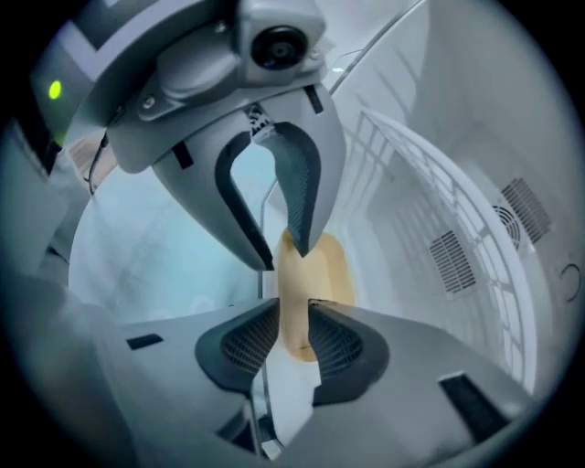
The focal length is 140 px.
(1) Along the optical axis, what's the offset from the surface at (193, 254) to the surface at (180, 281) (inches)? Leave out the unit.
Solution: -1.0
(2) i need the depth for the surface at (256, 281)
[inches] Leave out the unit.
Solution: 8.0
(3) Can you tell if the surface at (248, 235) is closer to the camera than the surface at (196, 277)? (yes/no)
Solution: yes
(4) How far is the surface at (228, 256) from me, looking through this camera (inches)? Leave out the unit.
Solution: 8.0
